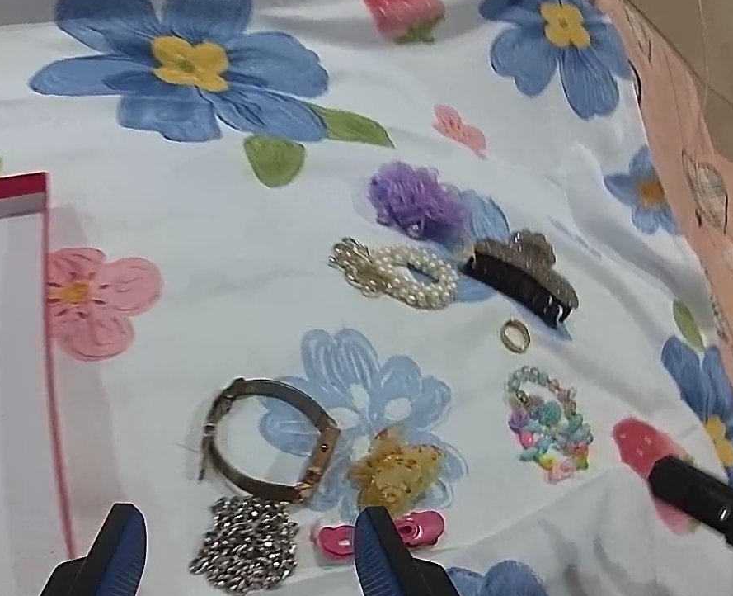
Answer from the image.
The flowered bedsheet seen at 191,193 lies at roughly 31 cm from the camera.
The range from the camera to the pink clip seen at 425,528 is 21 cm.
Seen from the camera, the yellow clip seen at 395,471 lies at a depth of 22 cm.
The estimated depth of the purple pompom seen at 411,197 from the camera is 39 cm.
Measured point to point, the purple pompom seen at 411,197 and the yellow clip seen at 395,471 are 23 cm apart.
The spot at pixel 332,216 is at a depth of 36 cm.
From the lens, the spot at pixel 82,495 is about 17 cm away.
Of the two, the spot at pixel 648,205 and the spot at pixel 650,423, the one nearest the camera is the spot at pixel 650,423.
